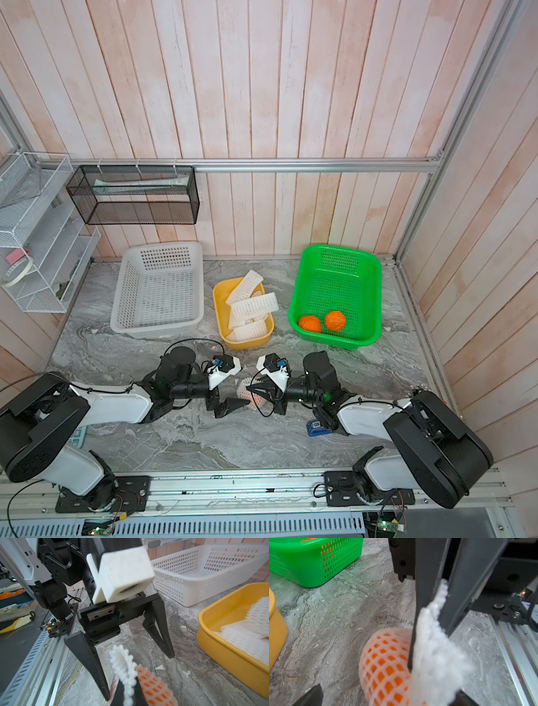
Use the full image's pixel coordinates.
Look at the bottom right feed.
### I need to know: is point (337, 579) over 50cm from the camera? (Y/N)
N

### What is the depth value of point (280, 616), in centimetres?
Approximately 15.0cm

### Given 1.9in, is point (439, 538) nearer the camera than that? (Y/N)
N

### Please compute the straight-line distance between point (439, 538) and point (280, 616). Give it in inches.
Approximately 8.1in

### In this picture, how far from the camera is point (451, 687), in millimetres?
Approximately 68mm

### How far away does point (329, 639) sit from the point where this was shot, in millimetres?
Approximately 183mm

